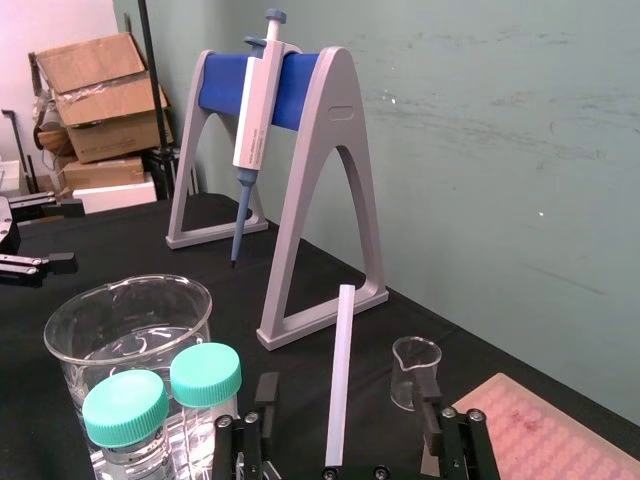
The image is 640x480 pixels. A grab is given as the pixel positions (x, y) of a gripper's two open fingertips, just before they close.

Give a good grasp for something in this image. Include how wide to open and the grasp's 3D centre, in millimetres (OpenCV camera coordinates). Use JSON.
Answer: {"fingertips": [[308, 388], [372, 394]], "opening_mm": 29, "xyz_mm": [8, 66, 180]}

